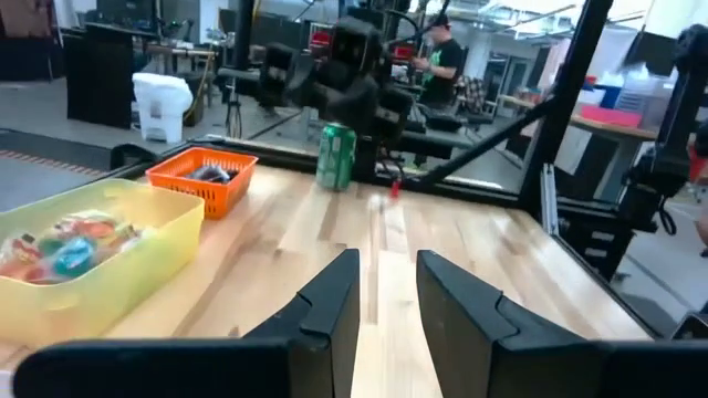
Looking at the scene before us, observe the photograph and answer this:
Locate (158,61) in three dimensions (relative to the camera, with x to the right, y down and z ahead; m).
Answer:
(-2.389, -1.701, 4.277)

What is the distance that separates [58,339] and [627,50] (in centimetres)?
384.1

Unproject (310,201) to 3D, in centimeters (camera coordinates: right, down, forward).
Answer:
(-8.0, -0.1, 61.7)

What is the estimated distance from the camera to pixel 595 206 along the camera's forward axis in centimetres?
81.3

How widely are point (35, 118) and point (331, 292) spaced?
4900 millimetres

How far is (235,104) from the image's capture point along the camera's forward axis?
1167 mm

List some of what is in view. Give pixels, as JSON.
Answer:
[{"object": "person", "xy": [443, 55]}]

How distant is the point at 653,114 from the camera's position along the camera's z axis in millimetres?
1914

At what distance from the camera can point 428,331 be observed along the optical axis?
9.3 cm

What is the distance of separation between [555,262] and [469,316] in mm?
569

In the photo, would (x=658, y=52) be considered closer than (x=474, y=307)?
No

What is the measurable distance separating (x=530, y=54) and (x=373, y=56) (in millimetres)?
4036

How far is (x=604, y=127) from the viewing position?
196.7cm

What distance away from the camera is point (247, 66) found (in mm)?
1118

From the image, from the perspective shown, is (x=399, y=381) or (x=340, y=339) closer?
(x=340, y=339)

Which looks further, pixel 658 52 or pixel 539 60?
pixel 539 60

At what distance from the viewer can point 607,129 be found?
1.97m

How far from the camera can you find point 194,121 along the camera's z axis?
411.6 cm
